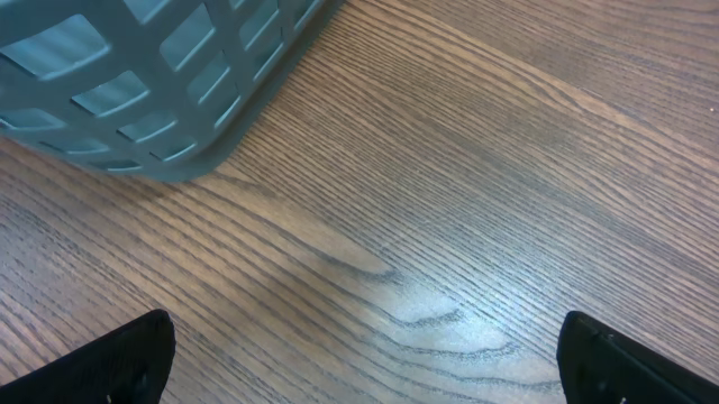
**I need to center on the basket @ (143,55). Shift left or right? Reply in plain English.**
Relative to the gripper, the basket @ (143,55) is on the left.

**remaining gripper advance to the basket @ (143,55) in centimetres? Round it. Reply in plain English.**
Looking down the gripper's axis, the fingertips are behind the basket @ (143,55) by 4 centimetres.

